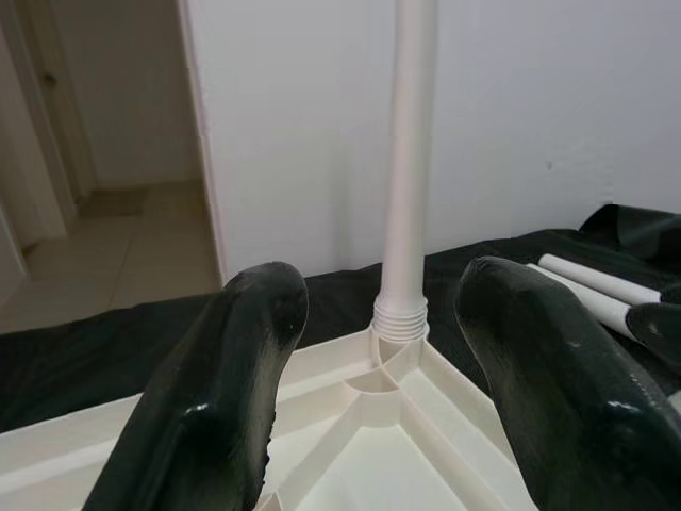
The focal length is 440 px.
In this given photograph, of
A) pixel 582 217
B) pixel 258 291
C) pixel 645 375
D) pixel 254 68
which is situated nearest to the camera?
pixel 645 375

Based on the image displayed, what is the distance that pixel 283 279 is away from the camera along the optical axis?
90 millimetres

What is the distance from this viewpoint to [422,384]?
38.4 centimetres

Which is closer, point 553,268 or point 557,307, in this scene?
point 557,307

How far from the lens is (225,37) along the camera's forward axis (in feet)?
1.525

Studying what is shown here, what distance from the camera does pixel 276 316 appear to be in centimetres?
8.2

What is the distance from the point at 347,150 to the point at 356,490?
0.386 meters

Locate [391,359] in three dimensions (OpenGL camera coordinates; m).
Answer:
(0.040, -0.094, -0.383)

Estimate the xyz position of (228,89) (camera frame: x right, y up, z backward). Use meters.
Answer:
(-0.132, 0.181, -0.483)

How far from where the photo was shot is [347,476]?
1.040ft

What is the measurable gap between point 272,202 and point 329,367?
229 mm

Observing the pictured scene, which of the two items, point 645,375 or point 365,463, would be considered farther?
point 365,463

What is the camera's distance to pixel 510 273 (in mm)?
85

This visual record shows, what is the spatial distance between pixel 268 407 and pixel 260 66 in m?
0.479

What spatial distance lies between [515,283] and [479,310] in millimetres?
13

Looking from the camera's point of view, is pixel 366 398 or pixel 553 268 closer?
pixel 366 398

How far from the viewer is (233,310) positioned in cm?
7.4

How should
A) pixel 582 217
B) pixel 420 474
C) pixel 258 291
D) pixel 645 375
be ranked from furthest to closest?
pixel 582 217 > pixel 420 474 > pixel 258 291 > pixel 645 375

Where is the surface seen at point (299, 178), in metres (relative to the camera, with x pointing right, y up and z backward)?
(-0.058, 0.092, -0.542)

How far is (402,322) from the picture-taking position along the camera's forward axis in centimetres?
38.1

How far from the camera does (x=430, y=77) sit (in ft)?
1.072

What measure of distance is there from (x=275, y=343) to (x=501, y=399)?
0.142 ft

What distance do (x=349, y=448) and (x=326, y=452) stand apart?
0.022 metres
